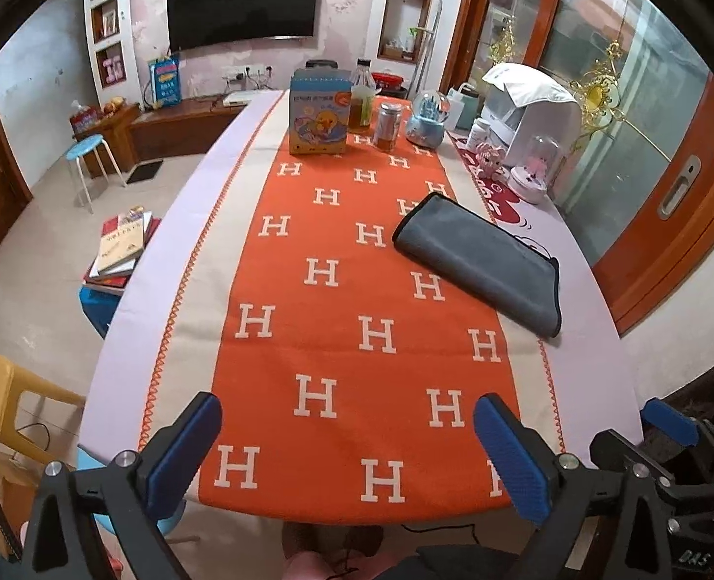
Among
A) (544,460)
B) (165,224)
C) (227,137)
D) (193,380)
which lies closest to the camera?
(544,460)

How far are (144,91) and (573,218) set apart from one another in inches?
114.57

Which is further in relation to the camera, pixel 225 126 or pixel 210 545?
pixel 225 126

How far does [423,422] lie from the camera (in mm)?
306

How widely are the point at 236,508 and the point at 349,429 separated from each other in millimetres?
148

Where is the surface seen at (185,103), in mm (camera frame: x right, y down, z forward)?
(-1332, -1520, 1772)

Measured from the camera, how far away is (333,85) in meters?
0.49

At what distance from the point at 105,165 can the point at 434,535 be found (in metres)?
3.09

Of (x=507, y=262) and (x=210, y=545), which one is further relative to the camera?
(x=210, y=545)

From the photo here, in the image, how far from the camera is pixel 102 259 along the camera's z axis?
589 millimetres

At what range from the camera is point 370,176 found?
0.58 metres

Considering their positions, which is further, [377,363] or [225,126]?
[225,126]

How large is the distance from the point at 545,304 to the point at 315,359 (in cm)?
36.3

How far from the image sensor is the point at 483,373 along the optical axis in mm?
353

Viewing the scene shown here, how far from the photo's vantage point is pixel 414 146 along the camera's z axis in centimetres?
69.7

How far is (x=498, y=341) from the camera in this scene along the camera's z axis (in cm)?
38.2

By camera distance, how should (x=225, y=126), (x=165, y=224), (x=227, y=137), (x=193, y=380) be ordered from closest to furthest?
(x=193, y=380)
(x=165, y=224)
(x=227, y=137)
(x=225, y=126)

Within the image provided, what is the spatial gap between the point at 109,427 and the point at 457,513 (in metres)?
0.41

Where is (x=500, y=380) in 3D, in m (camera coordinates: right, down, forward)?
(0.188, 0.115, 0.349)

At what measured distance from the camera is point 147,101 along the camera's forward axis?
1677 mm

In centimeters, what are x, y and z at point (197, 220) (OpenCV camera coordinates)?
(-26.6, -12.1, 44.9)

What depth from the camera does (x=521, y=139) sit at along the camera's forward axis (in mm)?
637

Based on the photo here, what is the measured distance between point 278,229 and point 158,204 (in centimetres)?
166.3
